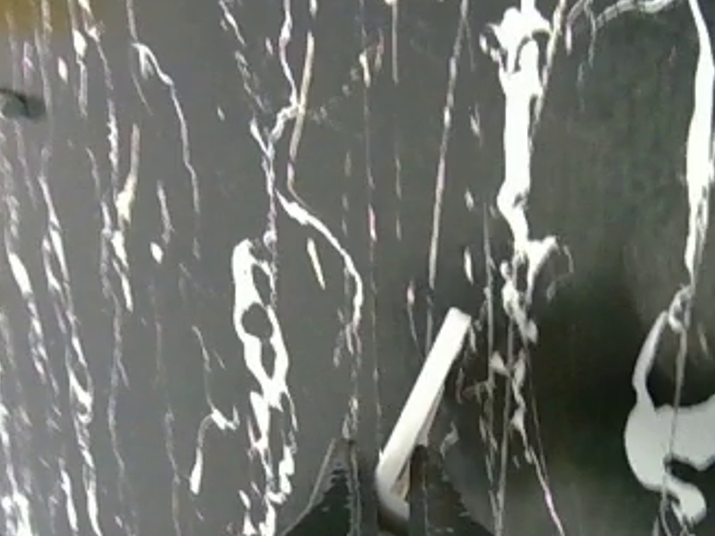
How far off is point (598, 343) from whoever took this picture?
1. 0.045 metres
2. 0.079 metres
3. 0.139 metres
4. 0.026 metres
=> 3
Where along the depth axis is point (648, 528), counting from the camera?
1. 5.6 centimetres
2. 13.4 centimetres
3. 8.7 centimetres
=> 2
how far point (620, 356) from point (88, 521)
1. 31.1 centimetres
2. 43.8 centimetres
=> 1
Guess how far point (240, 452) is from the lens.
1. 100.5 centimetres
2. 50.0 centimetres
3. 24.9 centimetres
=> 3
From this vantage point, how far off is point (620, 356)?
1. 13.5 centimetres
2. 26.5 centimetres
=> 1
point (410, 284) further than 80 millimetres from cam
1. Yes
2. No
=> 1
